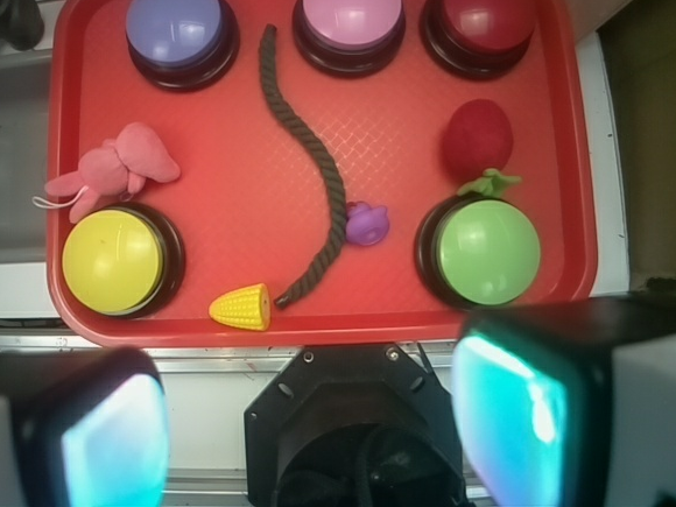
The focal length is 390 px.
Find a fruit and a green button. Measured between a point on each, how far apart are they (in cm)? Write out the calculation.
Fruit: pixel (477, 139), depth ≈ 25.8 cm
Green button: pixel (486, 248), depth ≈ 25.3 cm
Gap in the image plane ≈ 7.4 cm
Depth gap = 25.8 - 25.3 = 0.5 cm
Straight-line distance = sqrt(gap in the image plane^2 + depth gap^2) = sqrt(7.4^2 + 0.5^2) = 7.4 cm
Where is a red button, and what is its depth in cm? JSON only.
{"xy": [486, 8], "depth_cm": 26.6}
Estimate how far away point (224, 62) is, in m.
0.29
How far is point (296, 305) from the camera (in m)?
0.29
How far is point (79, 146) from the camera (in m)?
0.29
